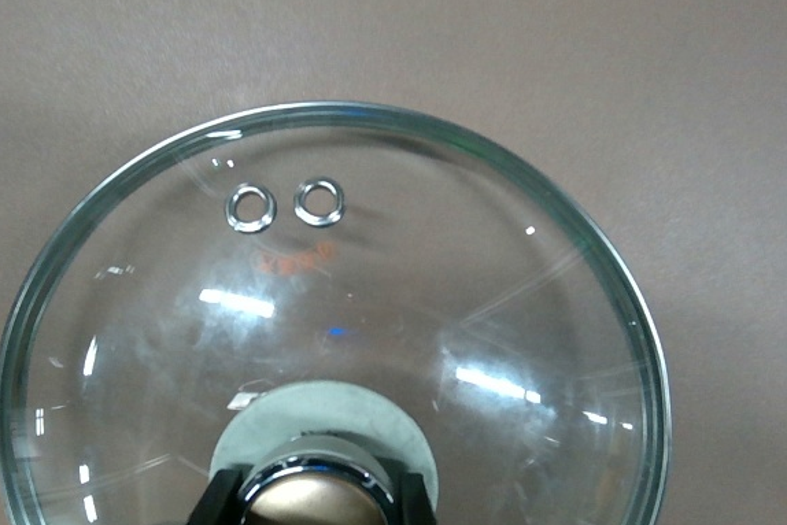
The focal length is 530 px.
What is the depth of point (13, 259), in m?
0.210
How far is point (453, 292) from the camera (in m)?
0.186
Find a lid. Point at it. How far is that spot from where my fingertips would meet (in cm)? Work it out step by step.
Where the fingertips would meet: at (319, 519), depth ≈ 16.4 cm
Lid: at (343, 247), depth ≈ 18.4 cm
Ahead = object depth − fingertip depth = 18.4 − 16.4 = 2.0 cm
Right of the fingertips ≈ 0.7 cm
Down from the fingertips ≈ -8.7 cm
Distance = √(ahead² + right² + down²) = √(2.0² + 0.7² + (-8.7)²) = 9.0 cm
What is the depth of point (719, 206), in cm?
20.1
